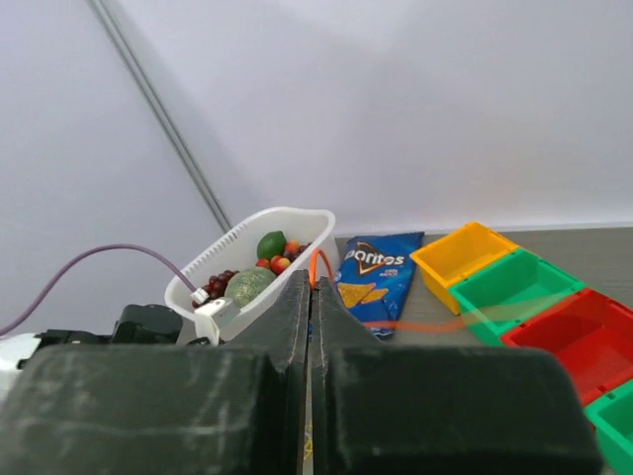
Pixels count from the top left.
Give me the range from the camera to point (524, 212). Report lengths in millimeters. 776 mm.
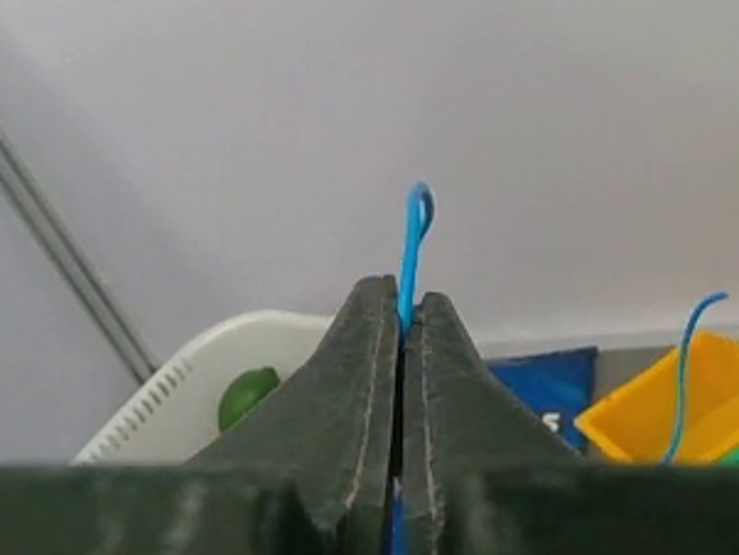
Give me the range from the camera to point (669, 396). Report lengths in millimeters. 818 mm.
